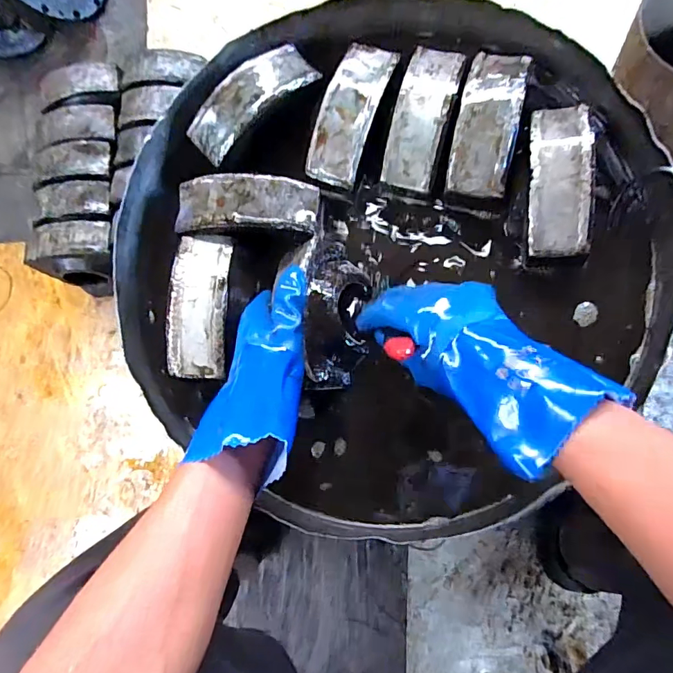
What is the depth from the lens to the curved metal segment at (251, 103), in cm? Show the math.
Edge pixels: (194, 145), (300, 53)
Physical size across the line of sight: about 15.8 cm
Size in pixels = sqrt((300 - 194)^2 + (145 - 53)^2) = 140 px
Focal length: about 460 px
Distance = focal length * physical size / size in pixels = 460 * 15.8 / 140 = 51.9 cm
